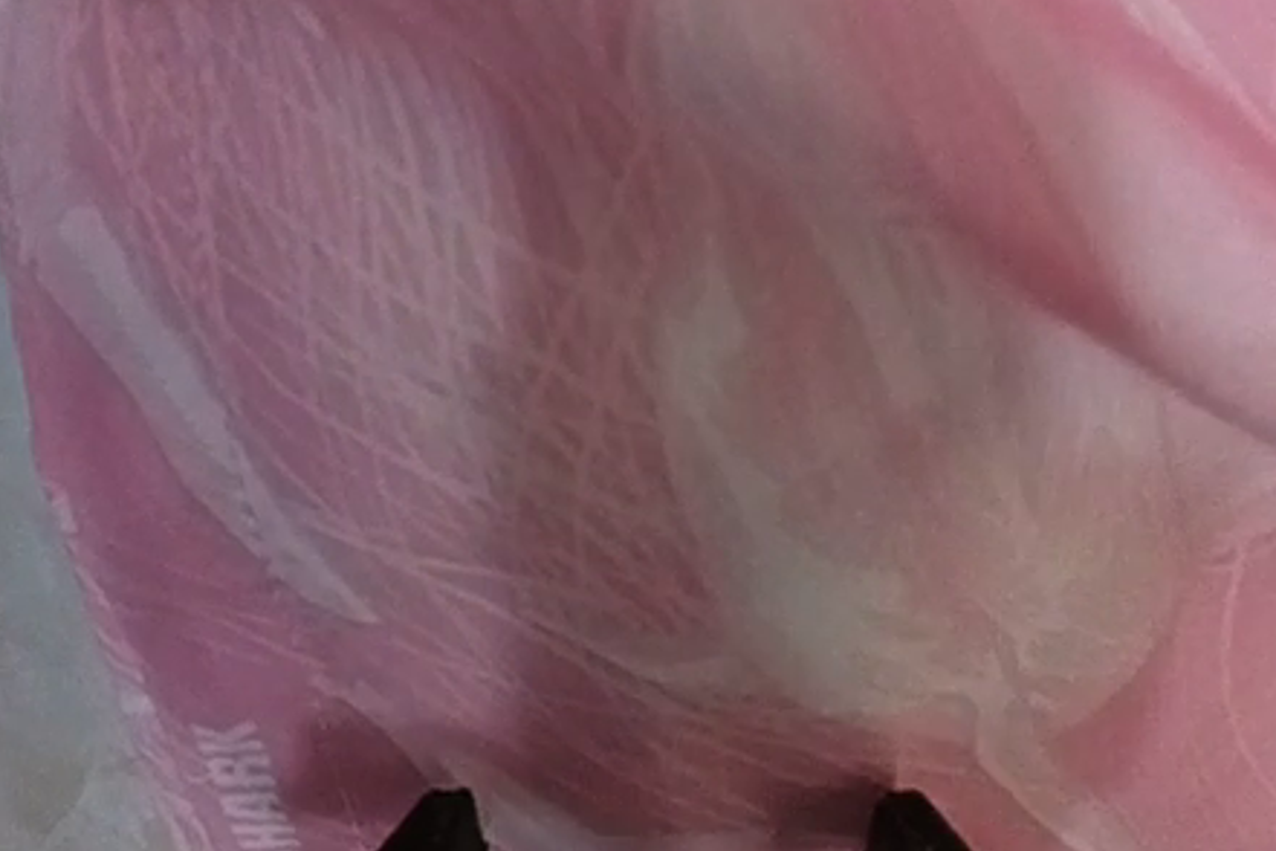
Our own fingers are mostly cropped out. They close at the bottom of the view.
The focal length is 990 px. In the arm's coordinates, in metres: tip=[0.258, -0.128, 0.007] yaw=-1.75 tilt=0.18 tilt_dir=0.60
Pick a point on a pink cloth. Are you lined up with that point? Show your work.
Pink cloth: at (852, 233)
Where the gripper would land: (679, 809)
Gap right in the picture ≈ 0.014 m
Gap up in the picture ≈ 0.063 m
Picture right, in the arm's axes = (cos(yaw), sin(yaw)) = (cos(-1.75), sin(-1.75)) = (-0.178, -0.984)
Picture up, in the arm's axes = (-sin(yaw), cos(yaw)) = (0.984, -0.178)
Move = gap right × picture right + gap up × picture up = 0.014 × (-0.178, -0.984) + 0.063 × (0.984, -0.178) = (0.059, -0.025) m
Target = tip + move = (0.258, -0.128) + (0.059, -0.025) = (0.317, -0.153) m
Length of the move = √(0.059² + (-0.025)²) = 0.064 m
Lined up (within 0.02 m)? 0.064 ≥ 0.02, so no
